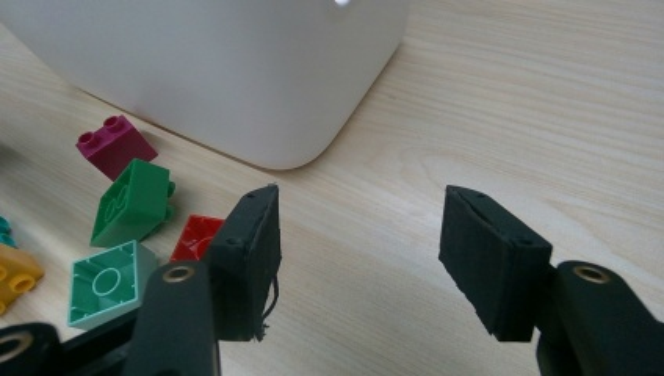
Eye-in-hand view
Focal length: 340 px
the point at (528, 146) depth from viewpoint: 0.201 metres.
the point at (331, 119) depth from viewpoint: 0.187 metres.
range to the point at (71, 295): 0.154 metres.
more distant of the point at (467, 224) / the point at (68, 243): The point at (68, 243).
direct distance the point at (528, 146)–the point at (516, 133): 0.011 metres.
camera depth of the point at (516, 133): 0.207 metres.
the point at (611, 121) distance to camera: 0.205 metres.
